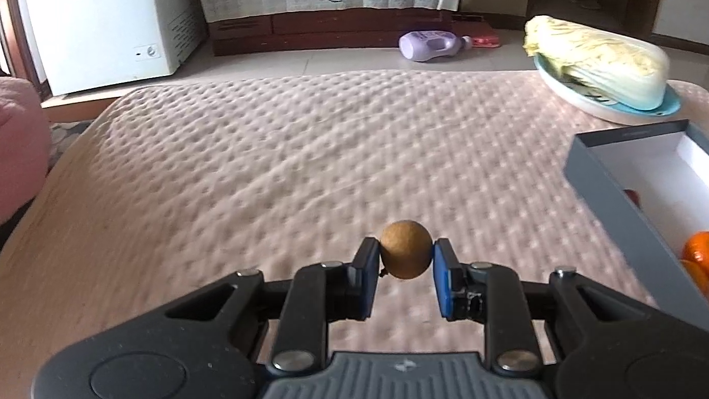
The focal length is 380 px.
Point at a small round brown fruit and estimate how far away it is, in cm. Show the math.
Pixel: (406, 256)
Endpoints: (403, 221), (411, 279)
Apparent size = √((411 - 403)² + (279 - 221)²) = 59 px
True size ≈ 2.4 cm
Depth = focal length · true size / apparent size = 380 · 2.4 / 59 = 15.5 cm
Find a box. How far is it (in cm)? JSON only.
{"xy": [605, 186], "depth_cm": 26.2}
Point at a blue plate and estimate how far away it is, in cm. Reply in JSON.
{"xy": [611, 108], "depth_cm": 36.2}
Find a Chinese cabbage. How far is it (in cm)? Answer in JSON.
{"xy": [596, 63], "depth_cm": 40.7}
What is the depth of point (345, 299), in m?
0.103
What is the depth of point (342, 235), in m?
0.261
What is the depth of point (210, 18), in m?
1.530
